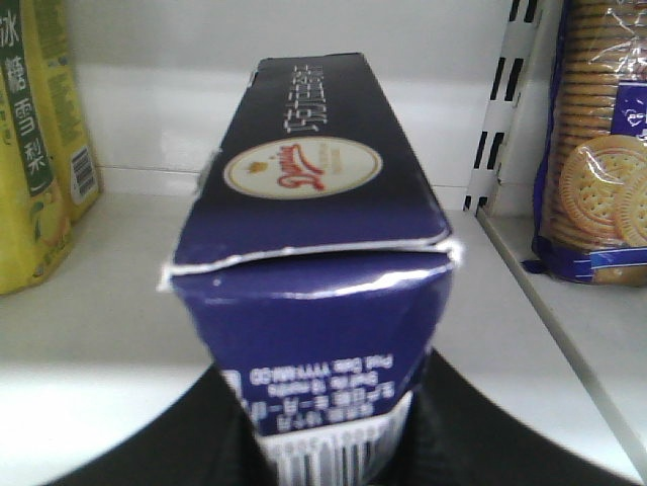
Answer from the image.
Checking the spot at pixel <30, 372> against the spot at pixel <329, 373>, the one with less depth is the spot at pixel <329, 373>.
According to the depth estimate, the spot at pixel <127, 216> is 13 inches from the camera.
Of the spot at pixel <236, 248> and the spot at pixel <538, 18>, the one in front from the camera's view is the spot at pixel <236, 248>.
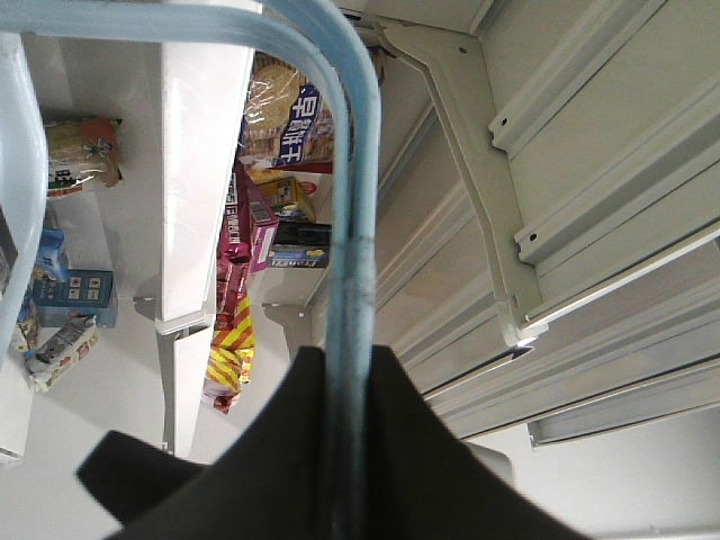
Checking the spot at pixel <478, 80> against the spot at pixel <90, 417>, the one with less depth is the spot at pixel <478, 80>.
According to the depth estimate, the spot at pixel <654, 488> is 60 inches from the camera.
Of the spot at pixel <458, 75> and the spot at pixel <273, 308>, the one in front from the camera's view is the spot at pixel <458, 75>.
